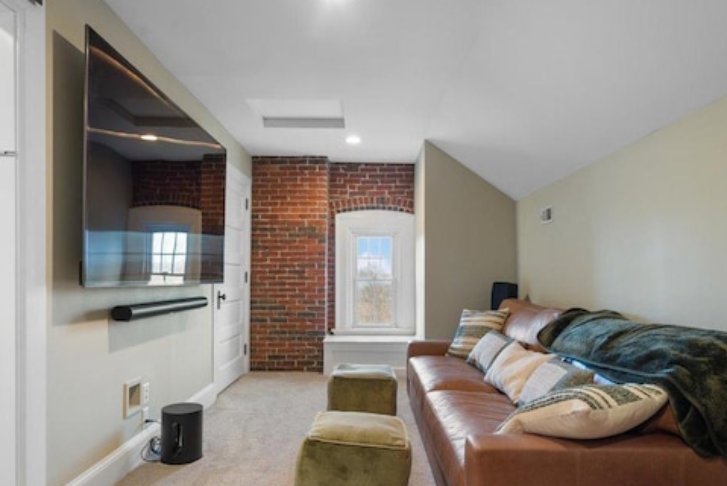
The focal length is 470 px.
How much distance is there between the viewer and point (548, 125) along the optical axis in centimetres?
314

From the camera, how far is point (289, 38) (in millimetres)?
2757

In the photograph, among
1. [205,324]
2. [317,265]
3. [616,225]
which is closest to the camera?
[616,225]

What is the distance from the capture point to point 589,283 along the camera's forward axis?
10.6 feet

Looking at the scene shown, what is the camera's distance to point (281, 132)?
4.55 m

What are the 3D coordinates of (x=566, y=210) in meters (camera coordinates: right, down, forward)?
(1.56, -0.25, 3.61)

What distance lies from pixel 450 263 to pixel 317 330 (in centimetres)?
180

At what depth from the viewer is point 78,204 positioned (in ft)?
7.21

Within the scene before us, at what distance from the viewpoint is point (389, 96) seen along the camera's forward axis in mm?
3568

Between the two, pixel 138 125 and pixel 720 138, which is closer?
pixel 720 138

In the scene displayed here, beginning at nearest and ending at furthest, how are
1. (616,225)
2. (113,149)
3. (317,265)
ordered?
(113,149) < (616,225) < (317,265)

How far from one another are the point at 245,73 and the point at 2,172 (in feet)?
5.83

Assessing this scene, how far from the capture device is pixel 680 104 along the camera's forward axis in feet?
7.33

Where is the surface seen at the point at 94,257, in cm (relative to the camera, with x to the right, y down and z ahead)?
(-118, 7, 210)

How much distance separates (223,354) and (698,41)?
4.15m

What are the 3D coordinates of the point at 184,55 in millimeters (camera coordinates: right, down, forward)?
(-1113, -1161, 3027)

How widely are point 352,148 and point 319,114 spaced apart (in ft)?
2.51

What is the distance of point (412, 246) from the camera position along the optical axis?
561 centimetres

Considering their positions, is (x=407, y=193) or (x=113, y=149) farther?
(x=407, y=193)

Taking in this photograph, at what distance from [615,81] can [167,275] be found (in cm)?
264

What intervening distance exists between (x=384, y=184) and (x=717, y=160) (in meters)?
3.79

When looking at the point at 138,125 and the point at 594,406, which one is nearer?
the point at 594,406

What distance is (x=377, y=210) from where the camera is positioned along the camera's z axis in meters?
5.60
